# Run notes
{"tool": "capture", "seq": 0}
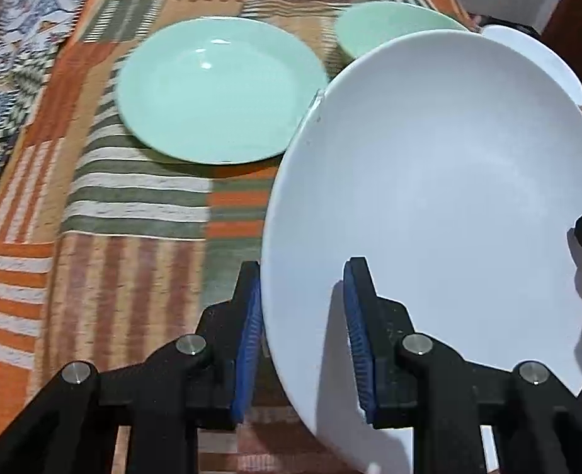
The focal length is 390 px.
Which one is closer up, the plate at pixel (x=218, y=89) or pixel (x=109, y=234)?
pixel (x=109, y=234)
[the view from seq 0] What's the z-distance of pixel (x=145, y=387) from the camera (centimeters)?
6.9
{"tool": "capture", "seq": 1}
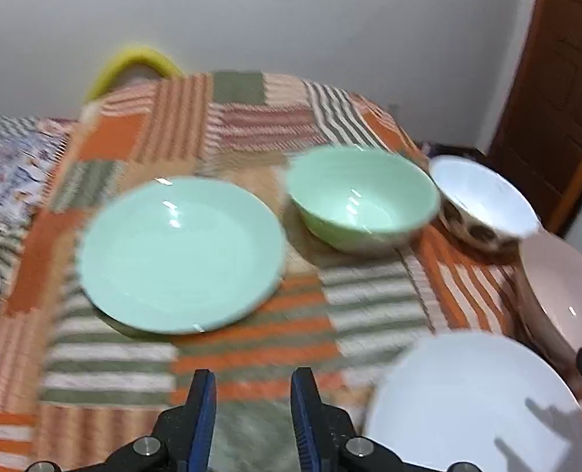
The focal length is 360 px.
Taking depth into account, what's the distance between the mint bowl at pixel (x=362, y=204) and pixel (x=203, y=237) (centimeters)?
17.3
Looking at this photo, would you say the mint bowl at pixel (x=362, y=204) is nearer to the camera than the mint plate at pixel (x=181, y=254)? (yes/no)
no
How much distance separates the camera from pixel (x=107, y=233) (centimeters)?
30.5
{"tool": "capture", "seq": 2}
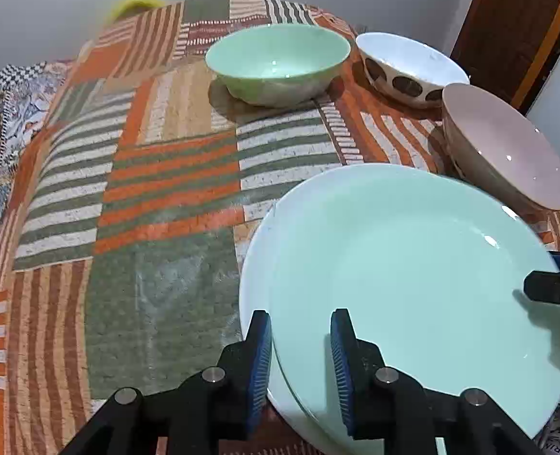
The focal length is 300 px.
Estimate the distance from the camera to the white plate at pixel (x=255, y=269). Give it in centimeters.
12.9
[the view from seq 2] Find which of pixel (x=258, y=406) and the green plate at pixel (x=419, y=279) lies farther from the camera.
green plate at pixel (x=419, y=279)
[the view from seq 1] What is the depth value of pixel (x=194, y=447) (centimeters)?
7.1
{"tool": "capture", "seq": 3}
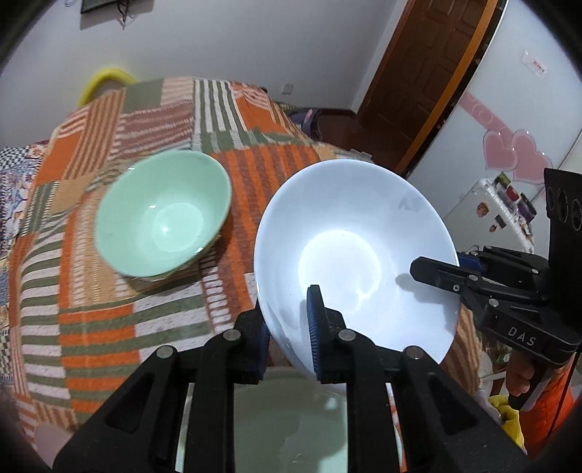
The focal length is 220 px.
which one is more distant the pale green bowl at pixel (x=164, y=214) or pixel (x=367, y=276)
pale green bowl at pixel (x=164, y=214)
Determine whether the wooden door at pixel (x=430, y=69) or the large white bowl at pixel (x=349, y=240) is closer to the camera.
large white bowl
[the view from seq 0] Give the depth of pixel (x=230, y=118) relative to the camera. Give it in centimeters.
30.7
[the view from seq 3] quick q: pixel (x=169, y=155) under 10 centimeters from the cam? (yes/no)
no
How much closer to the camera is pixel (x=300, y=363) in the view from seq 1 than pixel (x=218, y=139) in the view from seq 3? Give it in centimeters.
11.7
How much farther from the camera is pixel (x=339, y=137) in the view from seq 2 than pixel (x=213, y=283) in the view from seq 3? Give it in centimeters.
4.6
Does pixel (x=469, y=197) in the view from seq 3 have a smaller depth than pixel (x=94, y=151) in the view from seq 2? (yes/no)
no
